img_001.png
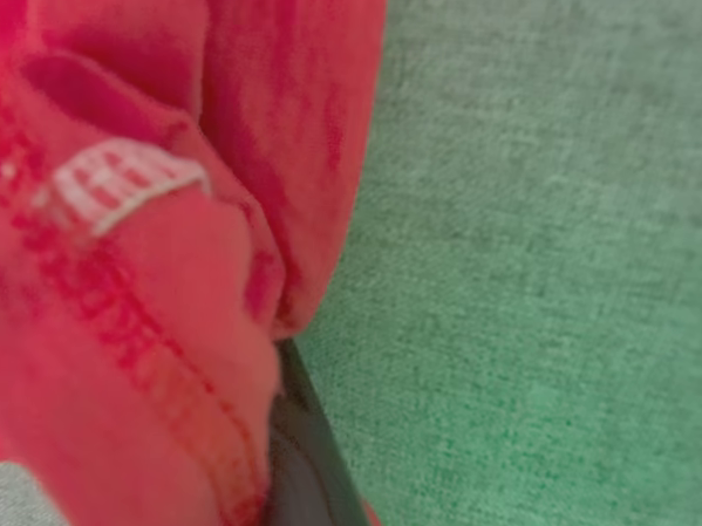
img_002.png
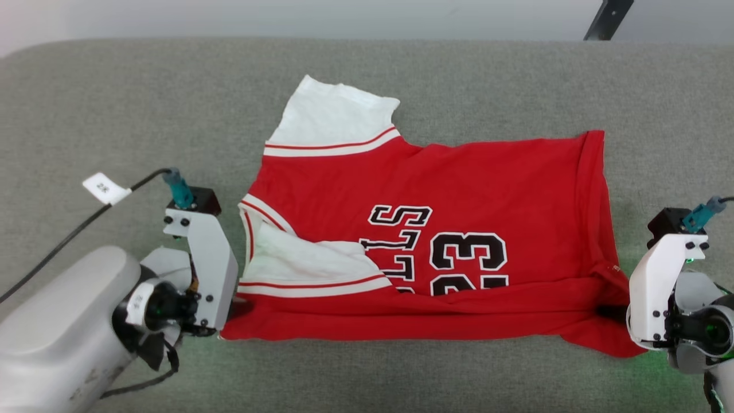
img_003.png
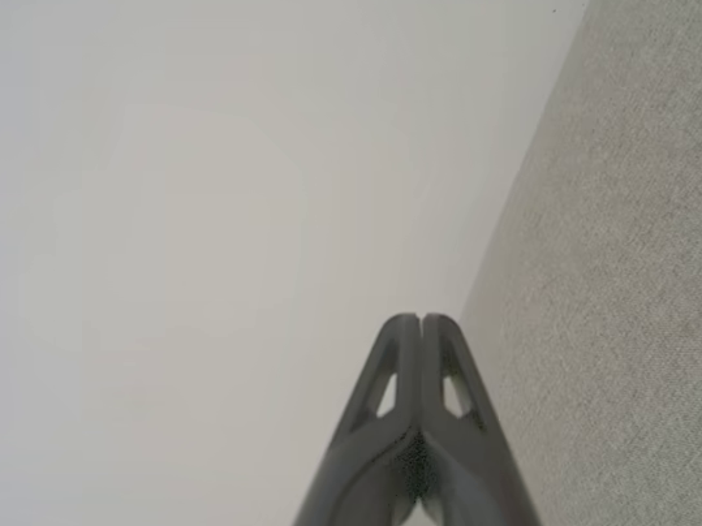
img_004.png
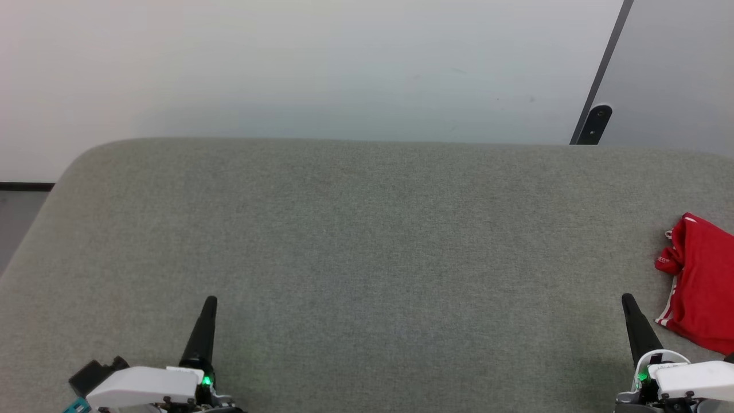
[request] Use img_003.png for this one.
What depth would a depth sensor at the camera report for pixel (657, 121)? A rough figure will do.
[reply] 23 centimeters
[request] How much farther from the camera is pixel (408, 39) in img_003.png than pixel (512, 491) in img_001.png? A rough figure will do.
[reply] 41 centimeters
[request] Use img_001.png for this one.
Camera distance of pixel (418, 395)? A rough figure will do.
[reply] 9 centimeters
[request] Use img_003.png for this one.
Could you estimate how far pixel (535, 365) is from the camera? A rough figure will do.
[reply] 30 centimeters
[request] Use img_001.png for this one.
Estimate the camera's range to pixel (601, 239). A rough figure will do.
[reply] 7 centimeters
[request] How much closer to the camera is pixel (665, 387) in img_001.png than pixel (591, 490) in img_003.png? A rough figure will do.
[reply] 16 centimeters
